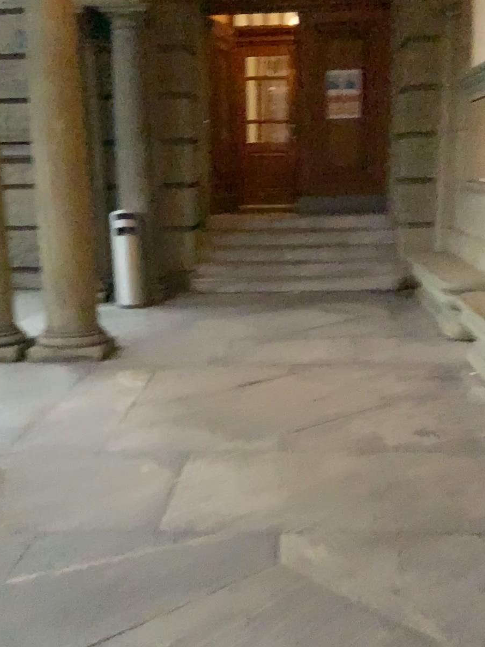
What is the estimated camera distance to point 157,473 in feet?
13.4

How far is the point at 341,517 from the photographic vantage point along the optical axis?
3.54 meters

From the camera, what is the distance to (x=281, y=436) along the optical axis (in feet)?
14.9

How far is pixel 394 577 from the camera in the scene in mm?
3012

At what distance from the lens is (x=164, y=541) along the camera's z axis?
11.0ft

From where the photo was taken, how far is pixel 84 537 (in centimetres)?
342

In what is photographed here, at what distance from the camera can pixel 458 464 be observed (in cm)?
411
